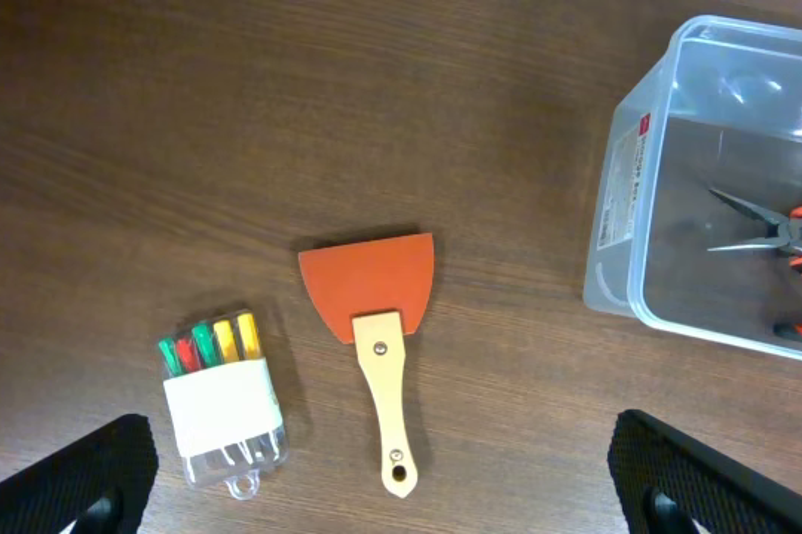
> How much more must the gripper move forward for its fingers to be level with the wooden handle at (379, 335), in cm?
Around 21.7 centimeters forward.
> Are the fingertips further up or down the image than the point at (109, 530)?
In the image, the fingertips appear further up.
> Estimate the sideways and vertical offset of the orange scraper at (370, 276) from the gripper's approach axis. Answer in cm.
It's 1.1 centimeters left and 8.8 centimeters down in the gripper's frame.
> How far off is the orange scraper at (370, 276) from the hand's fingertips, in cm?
My estimate: 25.7 centimeters.
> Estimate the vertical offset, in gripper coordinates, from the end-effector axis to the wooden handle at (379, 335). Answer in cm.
In gripper coordinates, the vertical correction needed to align with the wooden handle at (379, 335) is 12.2 centimeters down.
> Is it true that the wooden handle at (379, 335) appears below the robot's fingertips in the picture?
No.
